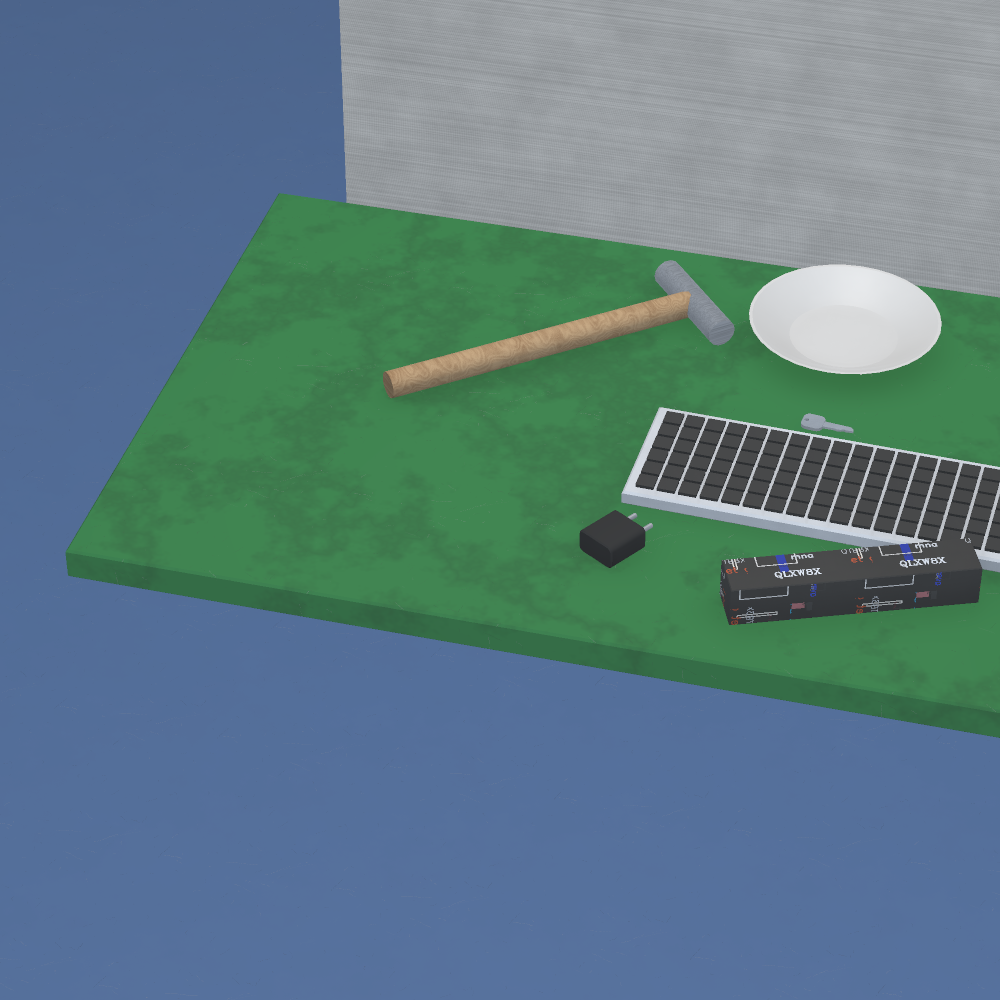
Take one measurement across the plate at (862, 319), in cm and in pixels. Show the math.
Physical size ≈ 17.6 cm
Edges: (750, 319), (940, 319)
Apparent size = 940 - 750 = 190 px
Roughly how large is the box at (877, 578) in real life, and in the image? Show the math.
Physical size ≈ 21.7 cm
Edges: (720, 593), (982, 569)
Apparent size = √((982 - 720)² + (593 - 569)²) = 263 px
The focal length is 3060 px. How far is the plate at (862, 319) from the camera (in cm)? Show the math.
Depth = focal length · physical size / apparent size = 3060 · 17.6 / 190 = 283.5 cm
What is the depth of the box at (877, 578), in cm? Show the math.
Depth = focal length · physical size / apparent size = 3060 · 21.7 / 263 = 252.5 cm
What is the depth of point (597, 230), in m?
3.271
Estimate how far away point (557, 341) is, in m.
2.808
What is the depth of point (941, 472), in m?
2.660
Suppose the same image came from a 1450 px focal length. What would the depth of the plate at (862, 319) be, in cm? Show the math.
Depth = focal length · physical size / apparent size = 1450 · 17.6 / 190 = 134.3 cm
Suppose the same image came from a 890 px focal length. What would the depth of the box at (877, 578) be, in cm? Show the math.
Depth = focal length · physical size / apparent size = 890 · 21.7 / 263 = 73.4 cm
